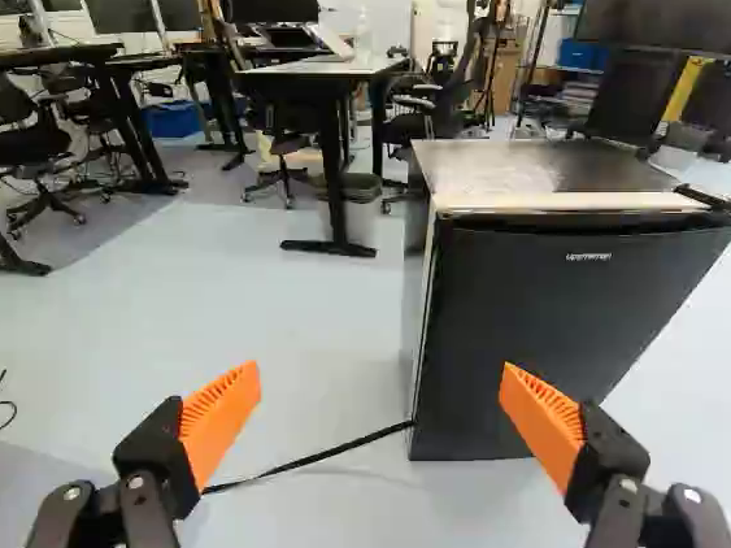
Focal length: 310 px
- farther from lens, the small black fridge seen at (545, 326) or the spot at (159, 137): The spot at (159, 137).
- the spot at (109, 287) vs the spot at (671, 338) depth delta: 0.49 meters.
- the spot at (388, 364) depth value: 1.19 meters.
